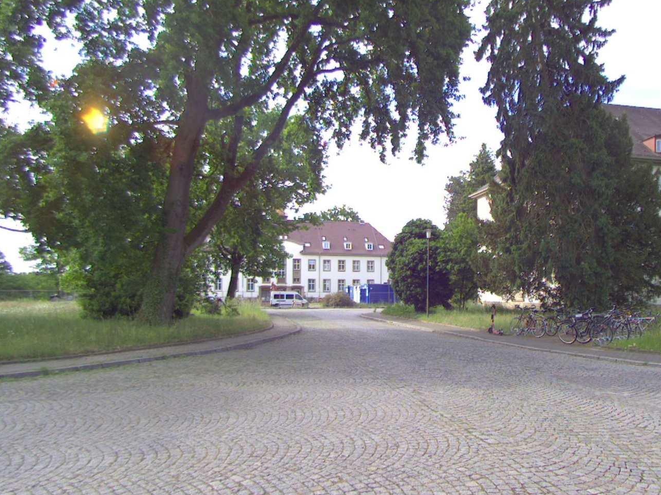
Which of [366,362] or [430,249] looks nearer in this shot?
[366,362]

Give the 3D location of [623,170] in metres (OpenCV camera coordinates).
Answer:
(17.20, -4.36, 28.78)

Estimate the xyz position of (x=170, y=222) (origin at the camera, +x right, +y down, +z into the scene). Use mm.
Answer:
(-5910, -868, 19676)

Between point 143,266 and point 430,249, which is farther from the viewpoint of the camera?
point 430,249

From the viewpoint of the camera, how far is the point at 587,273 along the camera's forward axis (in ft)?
76.2

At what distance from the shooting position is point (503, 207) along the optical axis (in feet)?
90.0

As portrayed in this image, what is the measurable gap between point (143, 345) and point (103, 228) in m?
3.37

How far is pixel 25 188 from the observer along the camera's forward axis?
17220 millimetres

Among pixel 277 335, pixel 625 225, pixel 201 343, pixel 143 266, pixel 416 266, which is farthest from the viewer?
pixel 416 266

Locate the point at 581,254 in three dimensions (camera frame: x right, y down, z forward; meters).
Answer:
(12.21, 0.32, 23.80)

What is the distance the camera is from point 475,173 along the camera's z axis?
185 feet

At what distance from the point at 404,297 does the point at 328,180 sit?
50.5 feet

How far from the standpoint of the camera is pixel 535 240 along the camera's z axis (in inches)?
988

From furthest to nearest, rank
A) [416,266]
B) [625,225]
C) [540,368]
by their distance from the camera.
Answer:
[416,266], [625,225], [540,368]

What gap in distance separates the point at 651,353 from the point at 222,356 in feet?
36.2

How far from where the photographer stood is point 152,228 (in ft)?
62.1

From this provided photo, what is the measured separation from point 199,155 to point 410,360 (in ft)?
59.4

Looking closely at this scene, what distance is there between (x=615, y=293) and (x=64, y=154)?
27067 millimetres

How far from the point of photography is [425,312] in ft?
102

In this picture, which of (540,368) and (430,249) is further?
(430,249)

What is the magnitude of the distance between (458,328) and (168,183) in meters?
13.2

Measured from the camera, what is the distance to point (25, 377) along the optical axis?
10.4 metres

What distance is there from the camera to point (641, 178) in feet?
88.7
